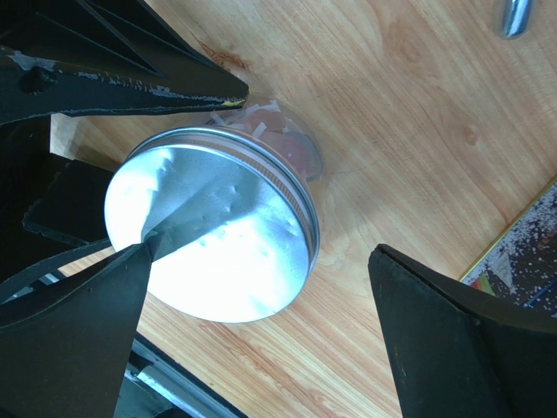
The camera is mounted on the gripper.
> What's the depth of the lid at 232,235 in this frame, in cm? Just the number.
13.0
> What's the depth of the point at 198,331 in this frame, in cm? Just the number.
27.2
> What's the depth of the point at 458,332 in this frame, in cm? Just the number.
8.3
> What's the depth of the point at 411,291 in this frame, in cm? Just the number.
10.7
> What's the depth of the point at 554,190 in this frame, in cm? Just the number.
16.7
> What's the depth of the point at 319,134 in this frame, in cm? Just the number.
17.8
